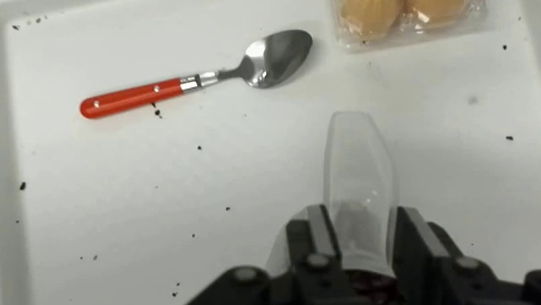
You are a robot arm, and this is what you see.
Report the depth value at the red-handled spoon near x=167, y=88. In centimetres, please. 39.3
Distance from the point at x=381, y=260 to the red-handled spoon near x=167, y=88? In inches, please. 10.6
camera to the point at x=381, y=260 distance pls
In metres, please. 0.169
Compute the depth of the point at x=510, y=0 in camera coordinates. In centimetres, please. 38.2
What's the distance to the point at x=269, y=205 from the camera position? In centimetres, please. 37.3
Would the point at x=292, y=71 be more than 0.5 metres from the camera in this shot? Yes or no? no
